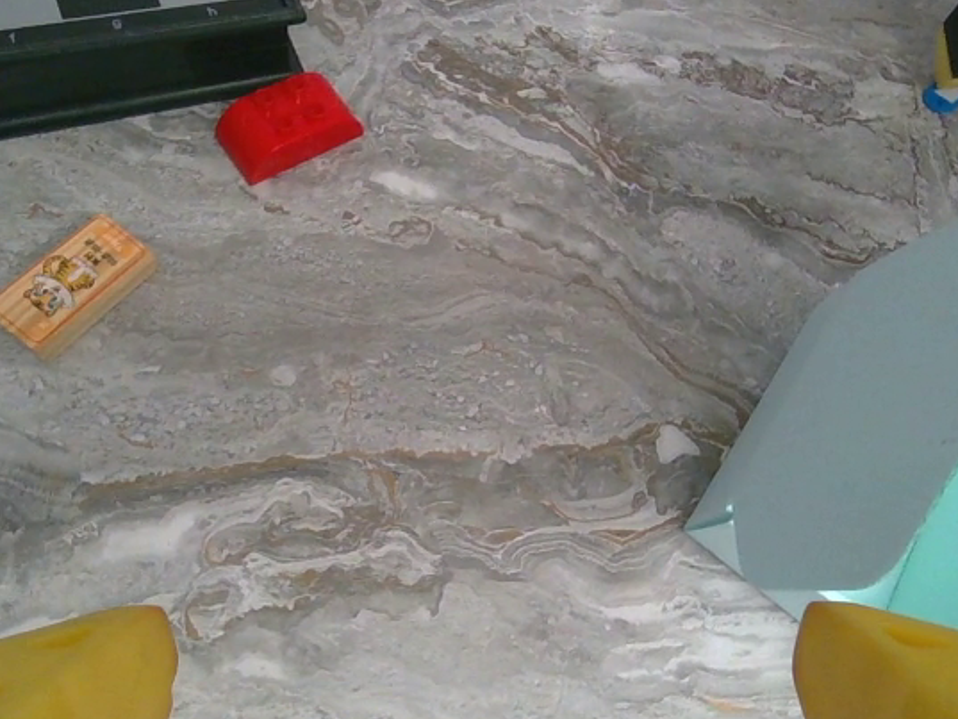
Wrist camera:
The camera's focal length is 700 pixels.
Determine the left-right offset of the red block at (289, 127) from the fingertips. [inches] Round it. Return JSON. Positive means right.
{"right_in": -3}
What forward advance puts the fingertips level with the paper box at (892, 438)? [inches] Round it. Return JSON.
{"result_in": 5}
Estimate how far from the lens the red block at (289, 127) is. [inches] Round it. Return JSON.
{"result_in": 13}
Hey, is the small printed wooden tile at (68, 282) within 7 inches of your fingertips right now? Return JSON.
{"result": false}
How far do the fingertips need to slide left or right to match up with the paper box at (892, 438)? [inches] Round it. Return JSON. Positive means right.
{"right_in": 5}
